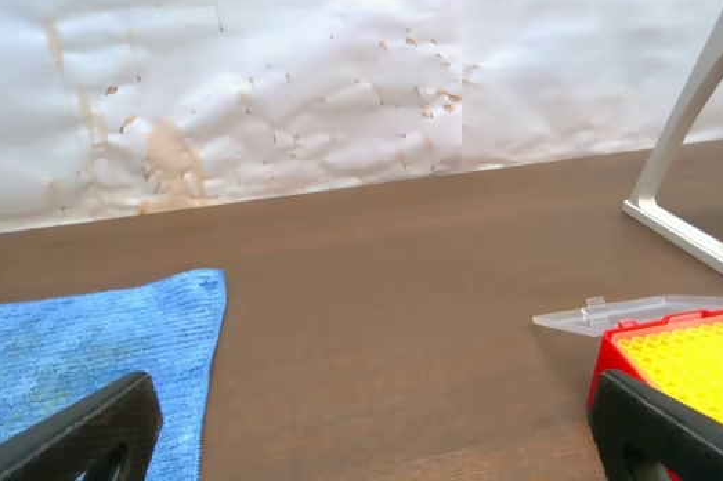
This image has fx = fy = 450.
Is the blue cloth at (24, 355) to the gripper's left or to its right?
Left.
Tell me how much farther the gripper must advance to line up with the blue cloth.
18.7cm.
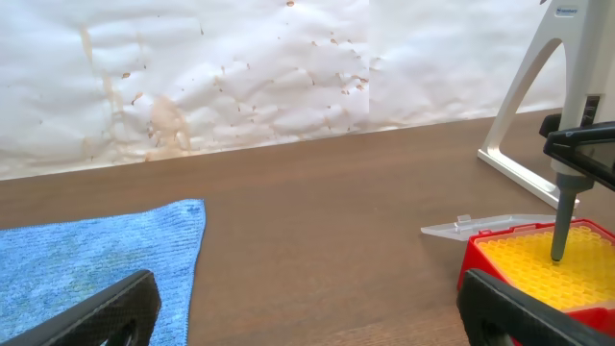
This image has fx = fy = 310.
Is the blue cloth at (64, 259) to the gripper's left or to its right?
Left.
Tell me how much farther the gripper must advance to line up with the blue cloth.
18.6cm.
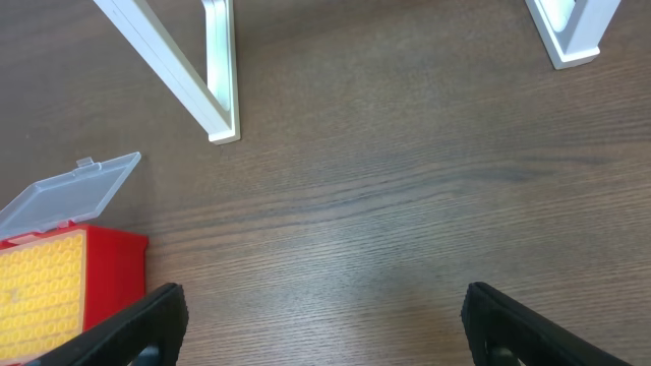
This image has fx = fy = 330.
Is the lid to the gripper's left or to its right?
Left.
Tell me how much farther the gripper must advance to line up with the lid.
19.5cm.
